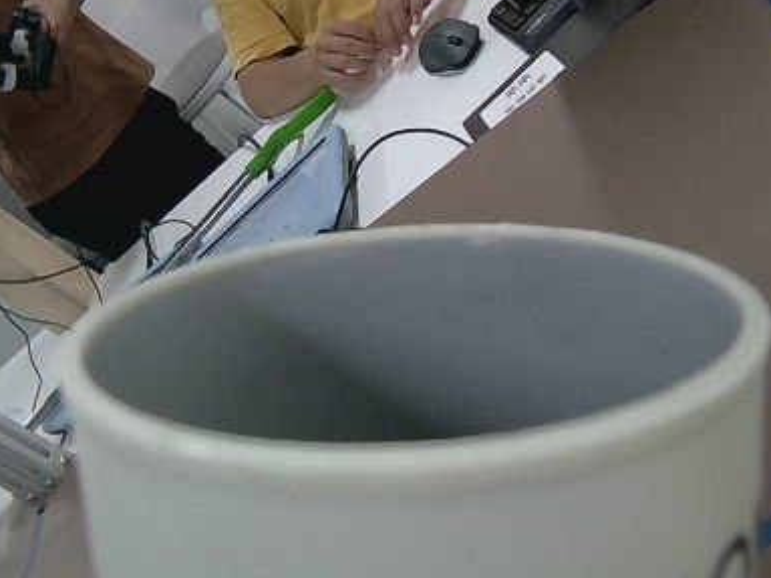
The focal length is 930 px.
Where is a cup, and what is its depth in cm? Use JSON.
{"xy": [393, 514], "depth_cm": 8.0}
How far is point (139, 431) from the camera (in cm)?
9.0
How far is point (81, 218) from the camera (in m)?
1.941
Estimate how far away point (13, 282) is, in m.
1.617
